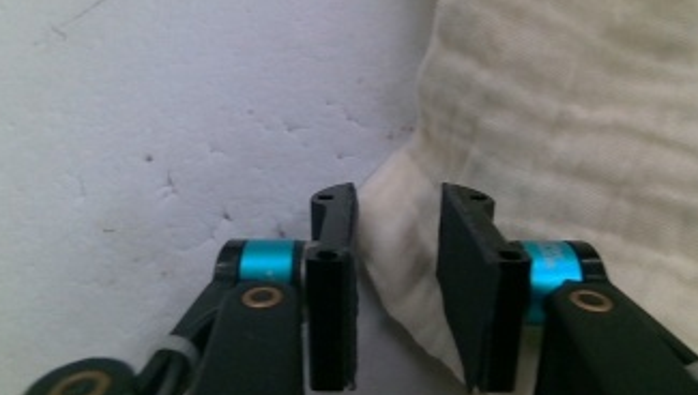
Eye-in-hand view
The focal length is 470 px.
Input: Estimate depth: the cloth at x=593, y=106.
Output: 0.117 meters.
Input: Find out if point x=409, y=378 is farther than 0.17 meters from the camera
Reply YES or NO.
Output: NO.
Input: How far is point x=514, y=136 away from the cloth at x=593, y=106?
Output: 0.025 meters.
Input: Quick check: how far is point x=462, y=16 from point x=394, y=41?
Output: 0.020 meters.
Input: Say how far point x=321, y=224 is from point x=409, y=378.
Output: 0.043 meters.
Input: what is distance of point x=462, y=16 to the camera
Output: 0.127 meters.
